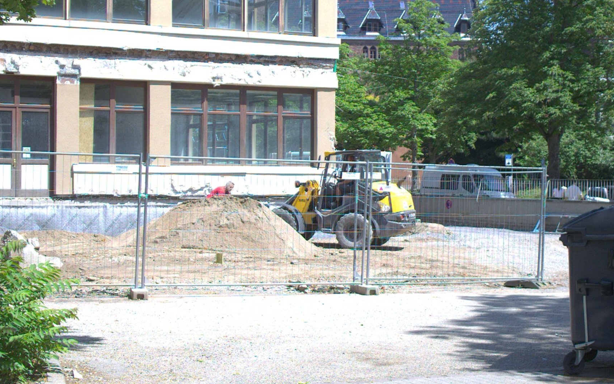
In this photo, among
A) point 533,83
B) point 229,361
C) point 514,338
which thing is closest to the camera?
point 229,361

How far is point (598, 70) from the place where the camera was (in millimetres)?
48699

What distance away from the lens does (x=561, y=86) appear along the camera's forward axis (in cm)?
4732

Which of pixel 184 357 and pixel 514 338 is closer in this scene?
pixel 184 357

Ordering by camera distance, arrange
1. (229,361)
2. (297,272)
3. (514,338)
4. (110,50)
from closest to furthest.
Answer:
(229,361) < (514,338) < (297,272) < (110,50)

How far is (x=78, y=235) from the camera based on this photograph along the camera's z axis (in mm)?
30674

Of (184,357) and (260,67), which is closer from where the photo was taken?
(184,357)

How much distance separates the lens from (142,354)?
11.6 metres

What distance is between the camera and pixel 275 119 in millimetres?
44809

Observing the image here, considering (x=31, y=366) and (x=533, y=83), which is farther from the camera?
(x=533, y=83)

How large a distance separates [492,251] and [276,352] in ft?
65.8

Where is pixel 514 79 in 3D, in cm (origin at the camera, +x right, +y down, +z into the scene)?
(810, -437, 4825)

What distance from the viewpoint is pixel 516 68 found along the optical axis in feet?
167

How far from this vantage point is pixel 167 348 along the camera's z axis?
12.0m

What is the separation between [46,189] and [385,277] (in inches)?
672

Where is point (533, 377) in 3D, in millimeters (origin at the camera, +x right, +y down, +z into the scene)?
(1925, 1567, 10538)

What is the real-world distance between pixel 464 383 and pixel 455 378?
306mm

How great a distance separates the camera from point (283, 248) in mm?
27888

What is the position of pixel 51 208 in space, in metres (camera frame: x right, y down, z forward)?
(-7.48, 0.47, 36.12)

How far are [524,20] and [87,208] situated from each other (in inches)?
881

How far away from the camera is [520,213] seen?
46766mm

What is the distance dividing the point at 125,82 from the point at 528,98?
1757cm

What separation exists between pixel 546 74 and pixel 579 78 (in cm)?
172
